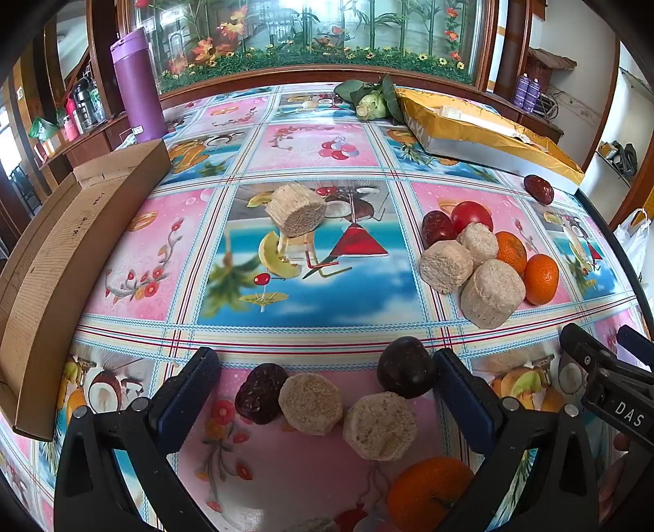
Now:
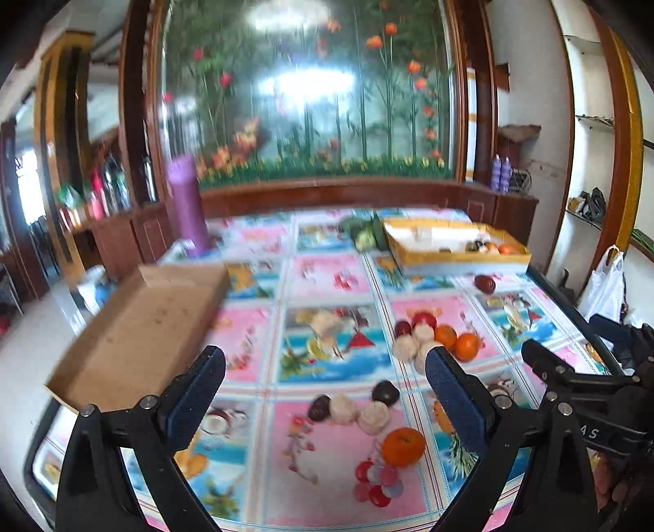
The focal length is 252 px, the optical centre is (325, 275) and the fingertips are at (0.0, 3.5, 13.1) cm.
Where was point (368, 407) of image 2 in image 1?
[368, 409]
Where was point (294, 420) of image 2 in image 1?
[215, 409]
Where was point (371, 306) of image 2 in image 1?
[380, 185]
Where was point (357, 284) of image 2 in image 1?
[357, 154]
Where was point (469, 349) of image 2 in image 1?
[548, 284]
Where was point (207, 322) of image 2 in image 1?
[123, 222]
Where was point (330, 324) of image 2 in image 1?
[303, 209]
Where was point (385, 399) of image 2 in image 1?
[409, 384]
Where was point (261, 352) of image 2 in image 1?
[182, 262]
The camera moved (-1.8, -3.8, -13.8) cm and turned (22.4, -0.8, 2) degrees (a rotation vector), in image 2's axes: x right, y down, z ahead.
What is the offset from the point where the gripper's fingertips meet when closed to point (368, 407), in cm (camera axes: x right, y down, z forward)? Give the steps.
In image 1: (368, 409)
Lens distortion: large, but it mostly cancels out here
Without the rotation = (368, 409) rotated by (-22.4, 0.8, -2) degrees = (398, 578)
Parallax in y = 578 - 407 = 171 px
Pixels from centre = 578 - 275 = 303 px
Depth = (focal length × move down - pixels from centre × move ahead) / parallax = (252 × (-3.8) - 303 × (-13.8)) / 171 = (-957.6 - (-4181.4)) / 171 = 3223.8 / 171 = 18.9 cm
Right of the camera ≈ 3.6 cm
Down from the camera ≈ 11.2 cm
Offset = (right, down, depth) - fingertips = (3.6, 11.2, 18.9) - (0.0, 3.5, 13.1) = (3.6, 7.7, 5.8) cm
Between the fingers? no
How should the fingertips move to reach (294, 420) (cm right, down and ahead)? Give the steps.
In image 1: (215, 409)
Lens distortion: large, but it mostly cancels out here
Without the rotation = (215, 409) rotated by (-22.4, 0.8, -2) degrees = (186, 584)
Parallax in y = 584 - 420 = 164 px
Pixels from centre = 584 - 275 = 309 px
Depth = (focal length × move down - pixels from centre × move ahead) / parallax = (252 × (-3.8) - 309 × (-13.8)) / 164 = (-957.6 - (-4264.2)) / 164 = 3306.6 / 164 = 20.2 cm
Right of the camera ≈ -2.9 cm
Down from the camera ≈ 13.3 cm
Offset = (right, down, depth) - fingertips = (-2.9, 13.3, 20.2) - (0.0, 3.5, 13.1) = (-2.9, 9.8, 7.1) cm
Between the fingers? no
